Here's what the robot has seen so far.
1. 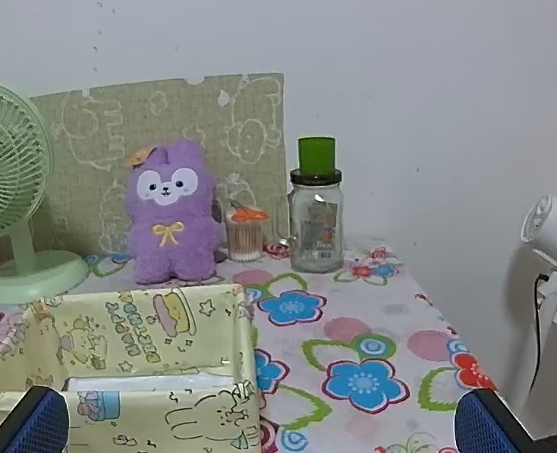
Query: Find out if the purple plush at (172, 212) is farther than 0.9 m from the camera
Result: no
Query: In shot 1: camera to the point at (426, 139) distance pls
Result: roughly 0.761 m
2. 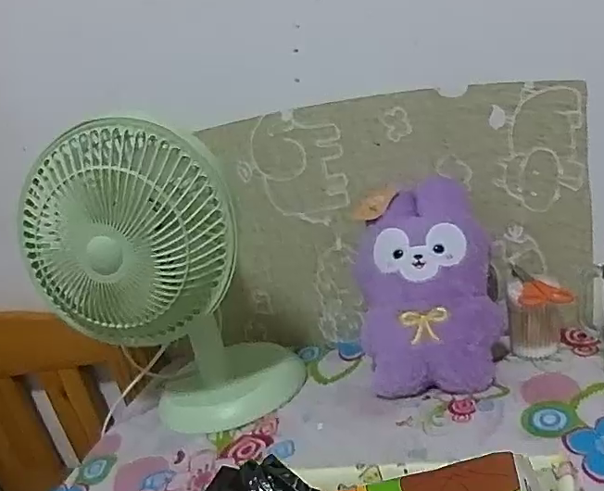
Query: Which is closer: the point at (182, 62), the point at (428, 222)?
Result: the point at (428, 222)
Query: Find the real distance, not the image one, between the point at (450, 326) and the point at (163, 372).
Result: roughly 0.406 m
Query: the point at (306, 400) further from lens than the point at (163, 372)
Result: no
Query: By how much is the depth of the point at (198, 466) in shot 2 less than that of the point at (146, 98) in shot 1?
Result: 0.211 m
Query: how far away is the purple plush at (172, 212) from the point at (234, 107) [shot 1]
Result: roughly 0.201 m
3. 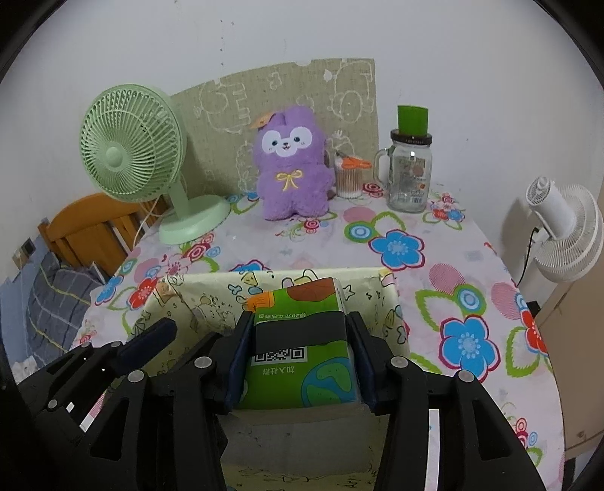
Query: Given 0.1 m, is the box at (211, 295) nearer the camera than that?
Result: no
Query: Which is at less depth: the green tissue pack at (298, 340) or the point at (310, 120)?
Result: the green tissue pack at (298, 340)
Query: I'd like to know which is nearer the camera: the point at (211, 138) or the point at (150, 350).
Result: the point at (150, 350)
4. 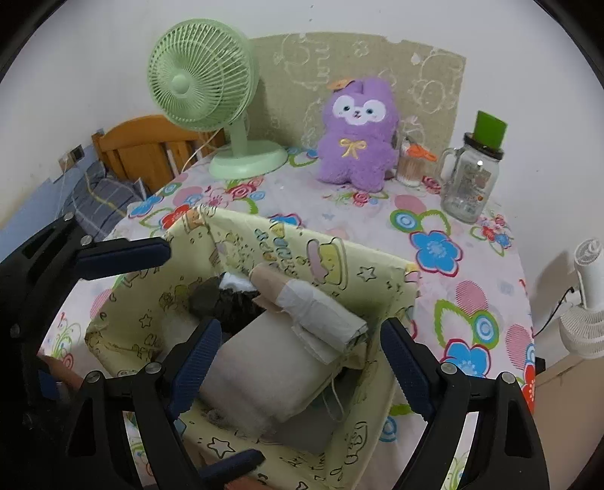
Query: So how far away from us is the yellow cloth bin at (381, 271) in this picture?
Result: roughly 0.153 m
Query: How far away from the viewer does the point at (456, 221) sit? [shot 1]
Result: roughly 0.808 m
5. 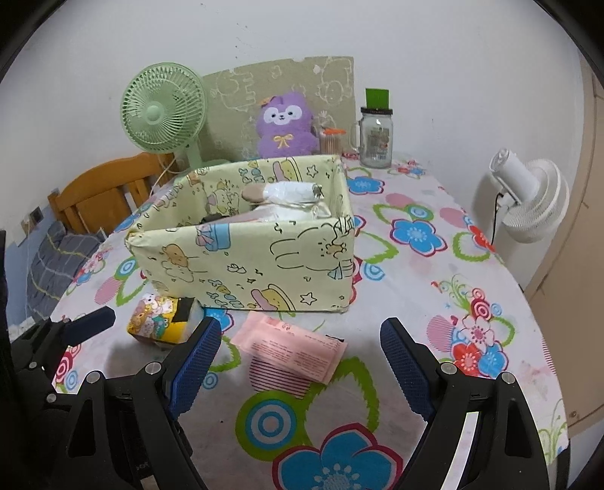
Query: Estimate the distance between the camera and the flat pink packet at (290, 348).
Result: roughly 0.173 m
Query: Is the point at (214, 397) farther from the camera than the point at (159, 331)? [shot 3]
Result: no
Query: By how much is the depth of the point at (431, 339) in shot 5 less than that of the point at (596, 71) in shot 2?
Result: 0.352 m
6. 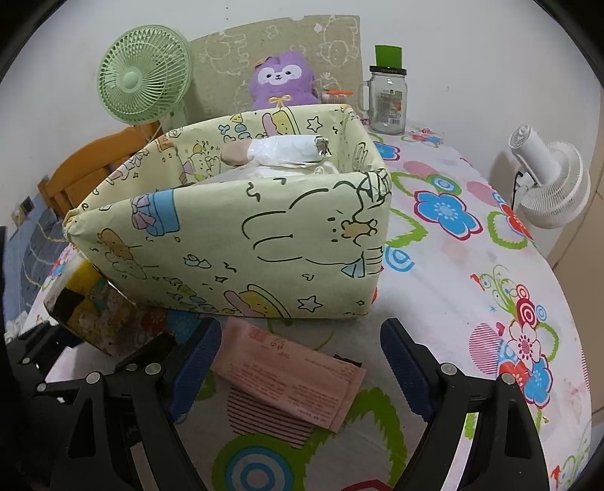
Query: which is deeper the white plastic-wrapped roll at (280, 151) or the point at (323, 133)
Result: the point at (323, 133)
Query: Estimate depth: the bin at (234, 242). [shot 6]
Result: roughly 0.092 m
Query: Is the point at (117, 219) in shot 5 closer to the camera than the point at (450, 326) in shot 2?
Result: no
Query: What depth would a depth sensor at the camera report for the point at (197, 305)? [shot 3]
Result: roughly 0.197 m
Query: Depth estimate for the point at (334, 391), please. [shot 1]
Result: roughly 0.403 m
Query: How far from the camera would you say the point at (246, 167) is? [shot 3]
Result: roughly 0.491 m
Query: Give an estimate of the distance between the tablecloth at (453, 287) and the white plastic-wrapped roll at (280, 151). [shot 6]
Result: roughly 0.164 m
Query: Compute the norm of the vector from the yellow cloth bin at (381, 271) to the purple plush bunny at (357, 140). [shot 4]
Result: roughly 0.266 m
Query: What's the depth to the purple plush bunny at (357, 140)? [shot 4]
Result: roughly 0.328 m
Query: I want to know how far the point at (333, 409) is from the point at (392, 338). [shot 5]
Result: roughly 0.084 m
